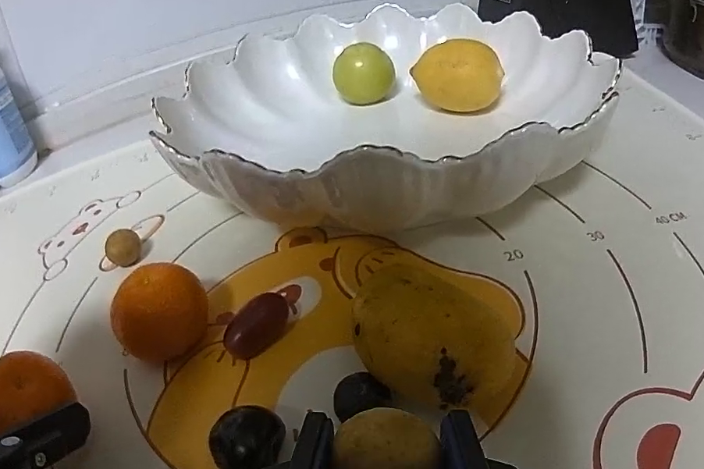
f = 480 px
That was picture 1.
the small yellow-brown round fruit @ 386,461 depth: 0.102 meters
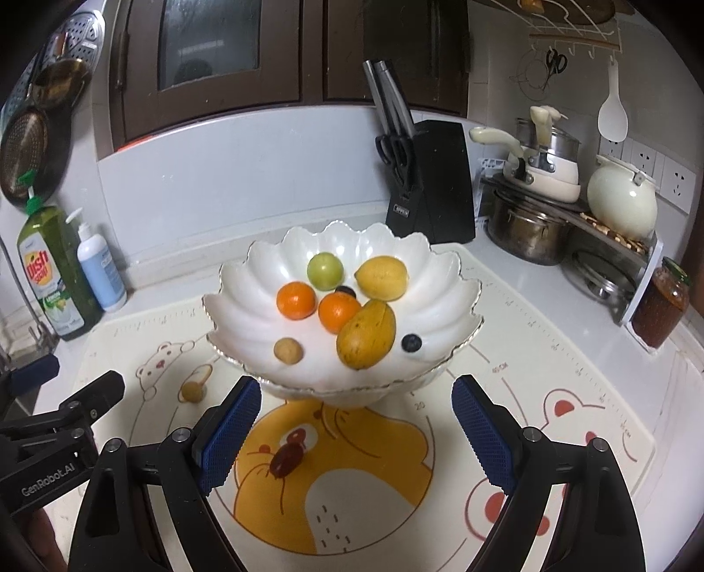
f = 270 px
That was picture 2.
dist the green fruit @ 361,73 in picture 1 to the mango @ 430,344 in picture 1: 0.259 meters
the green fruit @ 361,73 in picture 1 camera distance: 0.331 meters
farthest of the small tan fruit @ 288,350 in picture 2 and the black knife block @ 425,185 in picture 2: the black knife block
